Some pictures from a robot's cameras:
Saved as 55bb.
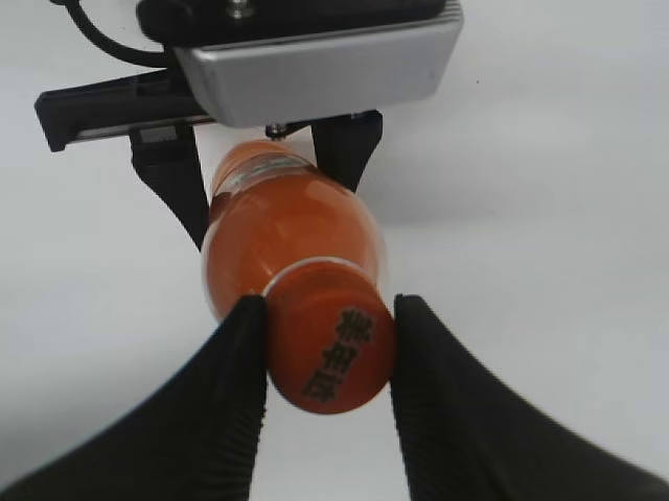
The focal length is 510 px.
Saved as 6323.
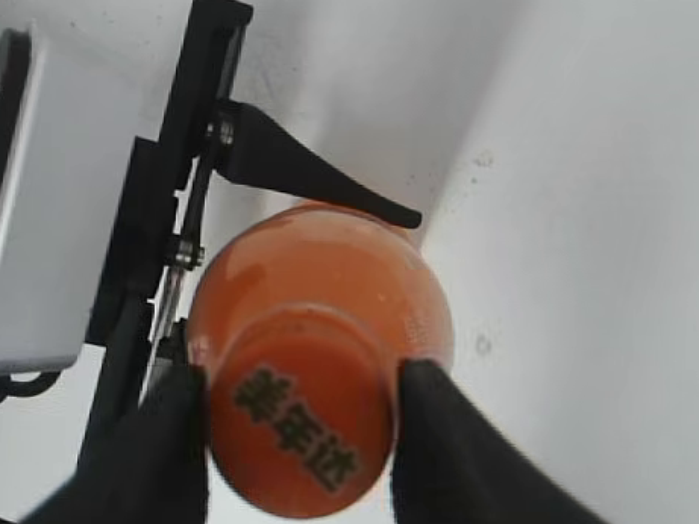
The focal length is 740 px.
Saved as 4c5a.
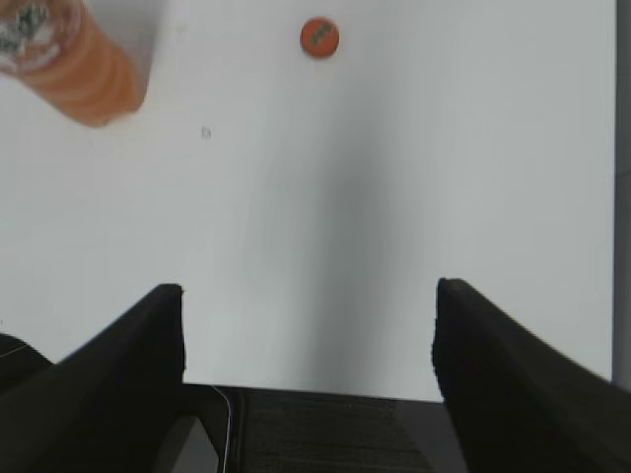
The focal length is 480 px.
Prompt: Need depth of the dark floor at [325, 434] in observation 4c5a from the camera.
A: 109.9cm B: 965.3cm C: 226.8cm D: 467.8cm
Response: A

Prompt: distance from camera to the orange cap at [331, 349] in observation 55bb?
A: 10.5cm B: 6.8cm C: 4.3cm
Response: A

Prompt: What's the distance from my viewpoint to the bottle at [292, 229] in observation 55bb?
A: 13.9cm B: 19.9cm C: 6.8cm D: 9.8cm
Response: A

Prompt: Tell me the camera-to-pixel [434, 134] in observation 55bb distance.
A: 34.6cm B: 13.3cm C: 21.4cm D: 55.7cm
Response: A

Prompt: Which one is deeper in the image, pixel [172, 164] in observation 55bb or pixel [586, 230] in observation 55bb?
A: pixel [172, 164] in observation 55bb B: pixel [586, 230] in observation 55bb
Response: B

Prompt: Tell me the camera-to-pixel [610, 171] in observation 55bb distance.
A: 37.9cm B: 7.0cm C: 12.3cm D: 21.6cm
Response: A

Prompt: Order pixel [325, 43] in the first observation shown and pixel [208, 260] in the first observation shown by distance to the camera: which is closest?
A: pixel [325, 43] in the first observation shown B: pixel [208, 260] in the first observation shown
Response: A

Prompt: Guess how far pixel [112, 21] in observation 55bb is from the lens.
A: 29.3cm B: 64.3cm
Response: A

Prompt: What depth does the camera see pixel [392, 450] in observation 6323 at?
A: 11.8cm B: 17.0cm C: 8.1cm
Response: A

